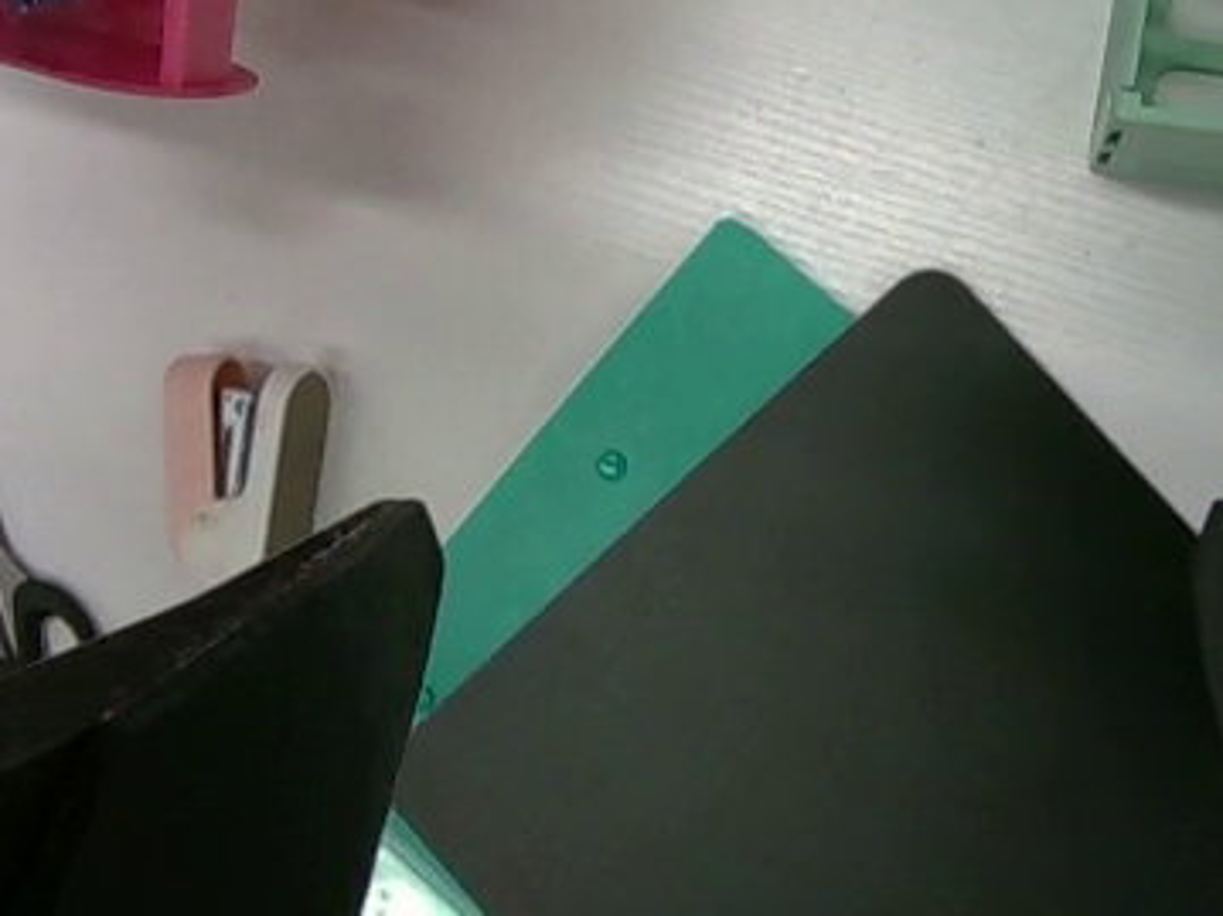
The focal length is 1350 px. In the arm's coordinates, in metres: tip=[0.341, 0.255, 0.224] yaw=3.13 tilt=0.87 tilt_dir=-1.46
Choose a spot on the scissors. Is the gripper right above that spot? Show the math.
Scissors: pixel (5, 618)
Where the gripper would land: (931, 417)
Error right in the picture ≈ -0.284 m
Error up in the picture ≈ -0.063 m
Picture right, in the arm's axes = (cos(yaw), sin(yaw)) = (cos(3.13), sin(3.13)) = (-1.000, 0.012)
Picture up, in the arm's axes = (-sin(yaw), cos(yaw)) = (-0.012, -1.000)
Move = error right * picture right + error up * picture up = -0.284 * (-1.000, 0.012) + (-0.063) * (-0.012, -1.000) = (0.285, 0.060) m
Goal = tip + move = (0.341, 0.255) + (0.285, 0.060) = (0.626, 0.315) m
Length of the move = sqrt(0.285^2 + 0.060^2) = 0.291 m
Lined up (within 0.02 m)? 0.291 >= 0.02, so no
